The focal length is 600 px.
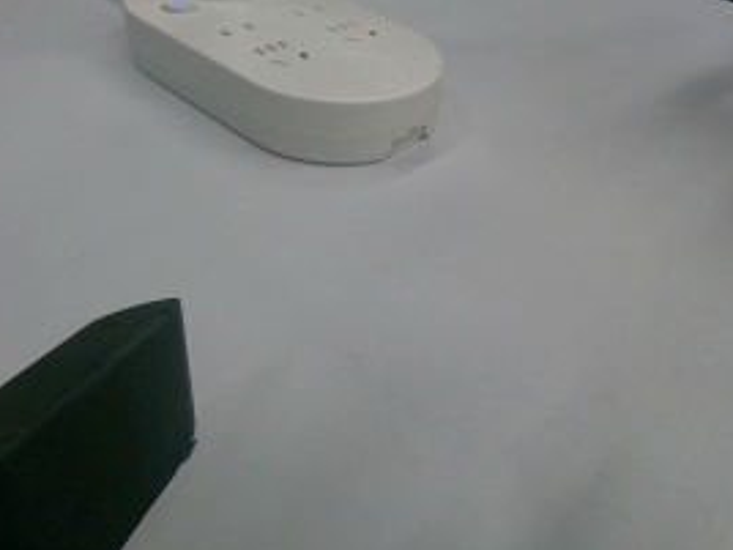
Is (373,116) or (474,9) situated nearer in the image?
(373,116)

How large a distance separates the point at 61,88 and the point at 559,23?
30.6 centimetres

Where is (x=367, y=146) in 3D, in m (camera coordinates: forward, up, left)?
(0.253, 0.054, -0.001)

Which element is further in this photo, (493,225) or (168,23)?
(168,23)

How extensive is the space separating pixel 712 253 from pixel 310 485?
0.605 ft

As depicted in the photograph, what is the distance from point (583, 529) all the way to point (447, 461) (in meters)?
0.039

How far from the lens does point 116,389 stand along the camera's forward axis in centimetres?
7.6

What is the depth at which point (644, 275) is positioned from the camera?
219 mm

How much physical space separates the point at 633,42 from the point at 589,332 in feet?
0.910

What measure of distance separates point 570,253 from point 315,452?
4.98 inches

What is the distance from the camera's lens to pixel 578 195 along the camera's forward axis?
254 millimetres

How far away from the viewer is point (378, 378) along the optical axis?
0.588 ft

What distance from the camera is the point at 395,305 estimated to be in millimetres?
201

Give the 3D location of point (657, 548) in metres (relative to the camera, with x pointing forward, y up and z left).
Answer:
(0.144, -0.070, -0.074)

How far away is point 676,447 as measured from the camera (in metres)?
0.165

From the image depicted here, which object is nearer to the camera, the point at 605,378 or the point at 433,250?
the point at 605,378

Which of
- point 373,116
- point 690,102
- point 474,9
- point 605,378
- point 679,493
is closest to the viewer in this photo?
point 679,493

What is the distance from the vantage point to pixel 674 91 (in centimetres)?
33.5

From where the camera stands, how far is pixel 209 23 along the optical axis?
283 millimetres

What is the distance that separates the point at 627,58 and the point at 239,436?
1.104 feet

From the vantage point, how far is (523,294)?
0.208m

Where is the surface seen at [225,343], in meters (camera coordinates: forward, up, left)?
(0.186, -0.021, 0.043)

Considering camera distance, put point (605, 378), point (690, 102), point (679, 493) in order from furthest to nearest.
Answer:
point (690, 102) > point (605, 378) > point (679, 493)
